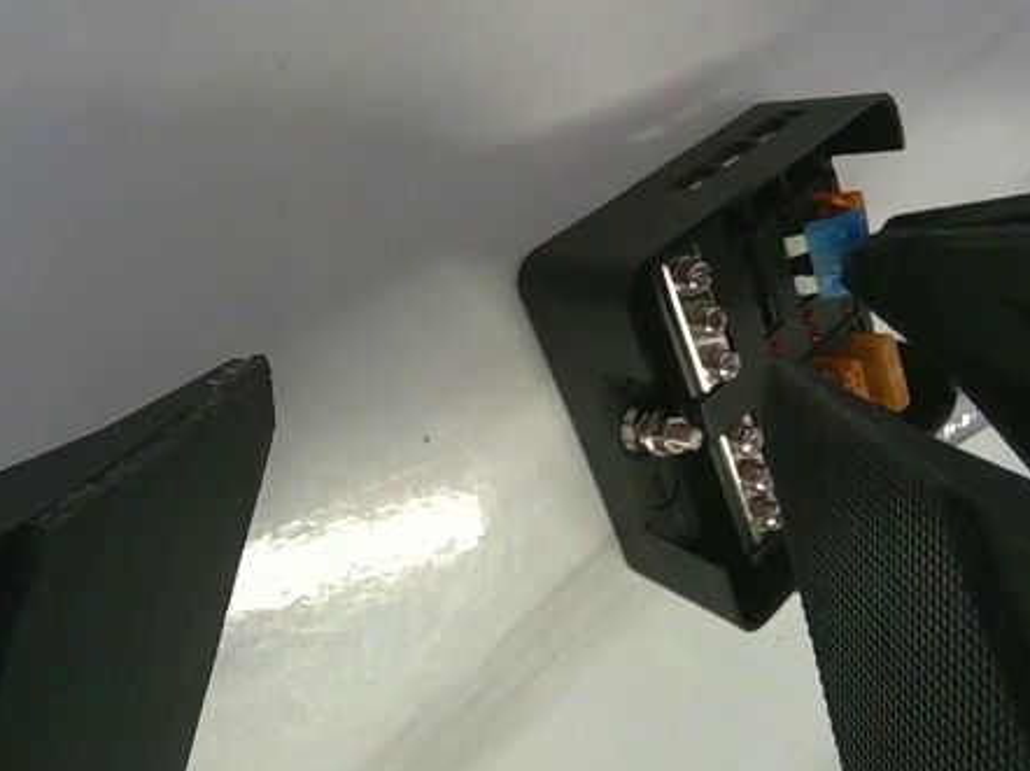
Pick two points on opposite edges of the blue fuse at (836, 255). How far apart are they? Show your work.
Real span ≈ 1.7 cm
Edge pixels: (836, 215), (836, 296)
Apparent span = 296 - 215 = 81 px
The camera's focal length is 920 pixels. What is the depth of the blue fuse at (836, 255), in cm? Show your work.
Depth = focal length · real span / apparent span = 920 · 1.7 / 81 = 19.3 cm
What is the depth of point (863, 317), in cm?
20.3
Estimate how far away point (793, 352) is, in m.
0.19
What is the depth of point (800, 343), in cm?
19.3
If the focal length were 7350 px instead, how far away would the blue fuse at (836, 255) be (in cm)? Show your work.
Depth = focal length · real span / apparent span = 7350 · 1.7 / 81 = 154.3 cm
